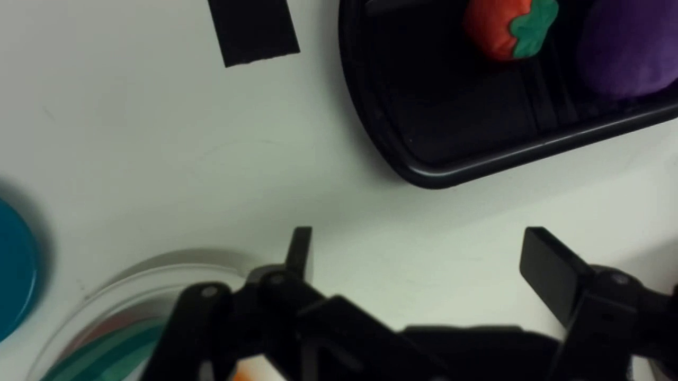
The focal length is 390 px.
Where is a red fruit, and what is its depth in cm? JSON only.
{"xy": [492, 27], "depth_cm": 23.9}
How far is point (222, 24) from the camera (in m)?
0.253
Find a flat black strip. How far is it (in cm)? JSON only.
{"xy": [257, 32], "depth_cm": 25.6}
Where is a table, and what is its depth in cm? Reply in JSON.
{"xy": [158, 132], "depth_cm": 24.3}
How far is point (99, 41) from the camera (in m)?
0.241
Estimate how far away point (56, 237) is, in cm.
23.2
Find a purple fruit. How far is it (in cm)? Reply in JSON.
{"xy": [630, 53], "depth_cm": 23.9}
